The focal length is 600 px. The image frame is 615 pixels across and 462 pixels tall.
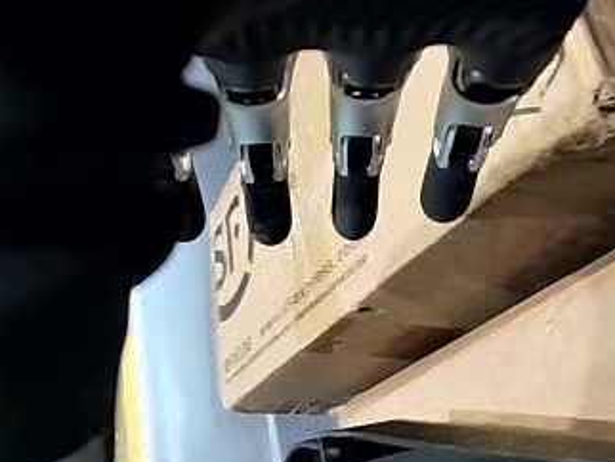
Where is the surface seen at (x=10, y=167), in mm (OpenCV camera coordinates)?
(-23, -5, 51)

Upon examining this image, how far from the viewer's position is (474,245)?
7.89 inches

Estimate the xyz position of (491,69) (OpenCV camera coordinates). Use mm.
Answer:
(29, -25, 99)

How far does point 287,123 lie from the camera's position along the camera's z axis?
0.481 feet

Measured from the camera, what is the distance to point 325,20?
0.07 m

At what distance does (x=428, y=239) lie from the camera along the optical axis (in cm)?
19.5

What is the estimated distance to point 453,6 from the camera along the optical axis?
74 mm

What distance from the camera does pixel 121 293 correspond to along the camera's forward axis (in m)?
0.06

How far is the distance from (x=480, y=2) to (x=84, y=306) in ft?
0.18

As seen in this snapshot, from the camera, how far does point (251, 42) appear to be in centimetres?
7.7

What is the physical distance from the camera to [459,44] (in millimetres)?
81

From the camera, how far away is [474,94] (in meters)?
0.12

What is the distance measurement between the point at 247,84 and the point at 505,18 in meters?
0.06

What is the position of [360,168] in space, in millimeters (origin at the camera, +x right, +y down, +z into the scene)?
(13, -15, 153)
